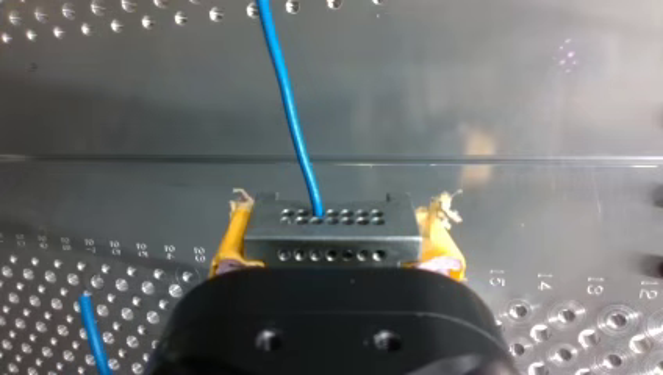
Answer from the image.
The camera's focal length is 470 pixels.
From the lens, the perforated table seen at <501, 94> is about 0.194 metres away.
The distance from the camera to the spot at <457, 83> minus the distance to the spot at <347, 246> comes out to 0.085 metres.
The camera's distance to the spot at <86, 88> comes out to 0.262 metres.
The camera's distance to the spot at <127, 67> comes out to 0.250 metres.
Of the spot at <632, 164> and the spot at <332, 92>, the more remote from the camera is the spot at <332, 92>.
